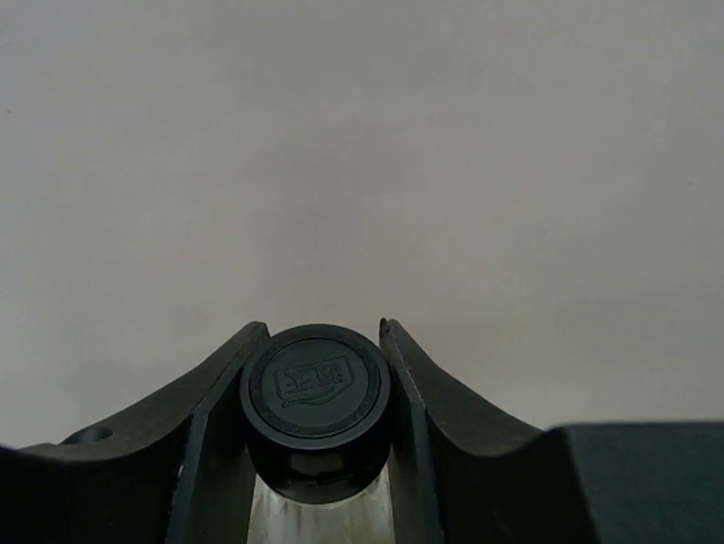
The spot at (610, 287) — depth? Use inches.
Looks like 12.2 inches.
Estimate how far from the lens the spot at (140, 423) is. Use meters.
Its depth is about 0.078 meters.
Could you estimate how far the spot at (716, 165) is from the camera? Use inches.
Estimated at 10.3 inches.
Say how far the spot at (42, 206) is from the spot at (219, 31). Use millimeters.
I'd say 125 millimeters.
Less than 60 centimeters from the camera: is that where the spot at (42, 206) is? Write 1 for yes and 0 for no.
1
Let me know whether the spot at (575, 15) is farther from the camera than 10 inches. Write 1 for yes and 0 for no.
0
